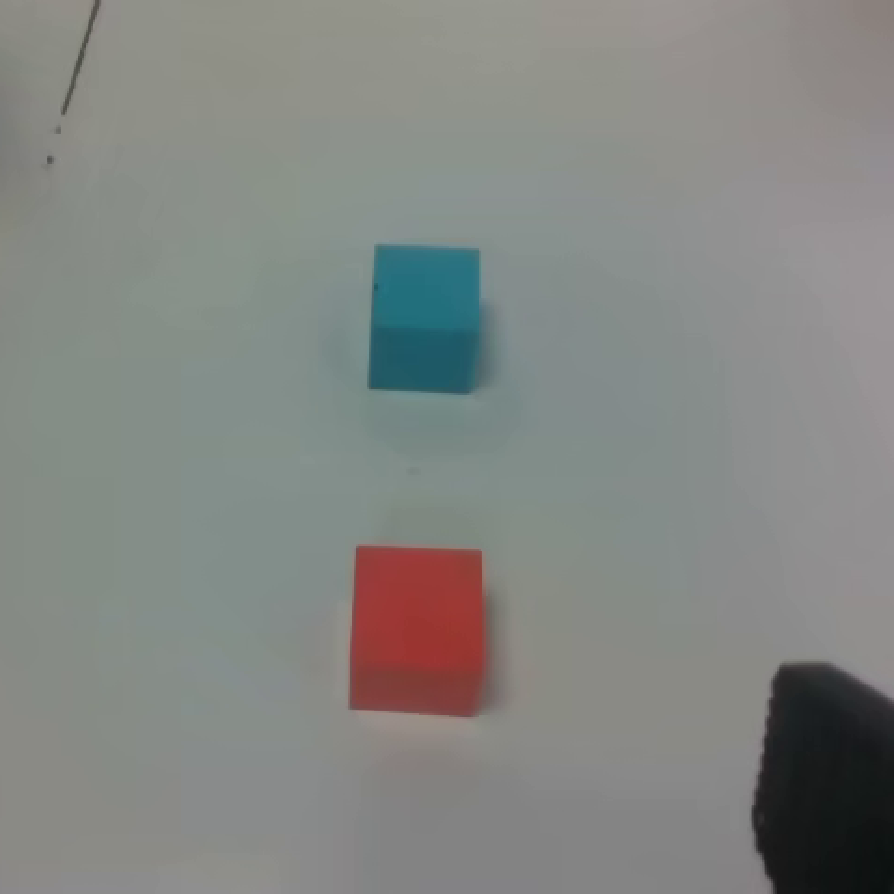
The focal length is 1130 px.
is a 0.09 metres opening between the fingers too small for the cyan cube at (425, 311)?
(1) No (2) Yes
1
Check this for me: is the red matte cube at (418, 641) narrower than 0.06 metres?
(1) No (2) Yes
2
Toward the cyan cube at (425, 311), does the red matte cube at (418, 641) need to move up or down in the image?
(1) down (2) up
2
